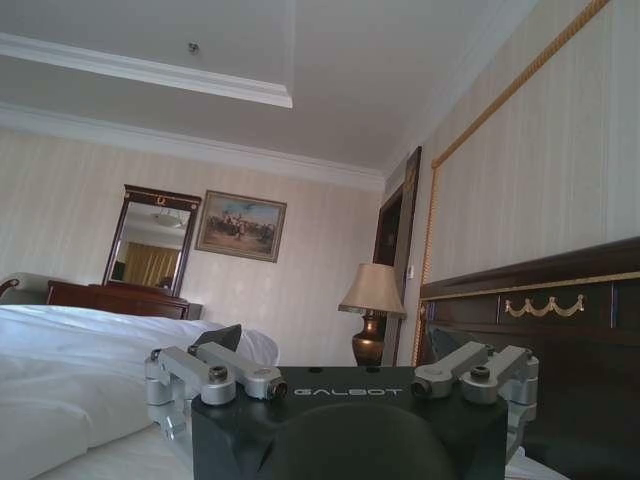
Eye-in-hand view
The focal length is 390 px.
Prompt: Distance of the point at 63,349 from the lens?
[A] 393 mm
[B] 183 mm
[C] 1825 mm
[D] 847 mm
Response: [D] 847 mm

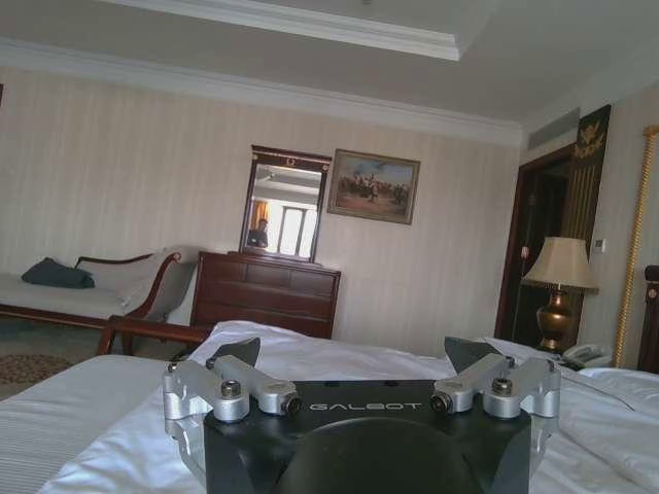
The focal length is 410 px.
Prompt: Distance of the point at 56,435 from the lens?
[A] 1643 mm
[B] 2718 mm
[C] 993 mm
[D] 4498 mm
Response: [C] 993 mm

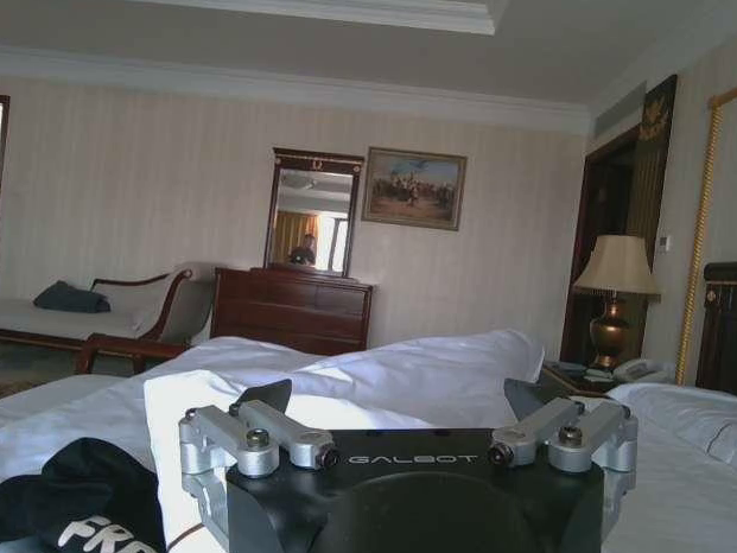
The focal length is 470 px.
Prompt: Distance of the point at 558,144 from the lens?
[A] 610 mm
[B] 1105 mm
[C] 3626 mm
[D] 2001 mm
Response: [C] 3626 mm

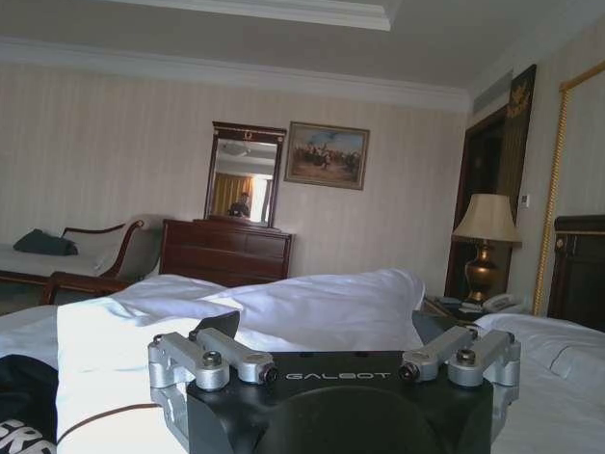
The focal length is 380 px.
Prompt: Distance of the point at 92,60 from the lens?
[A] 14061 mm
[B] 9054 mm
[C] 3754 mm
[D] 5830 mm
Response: [C] 3754 mm

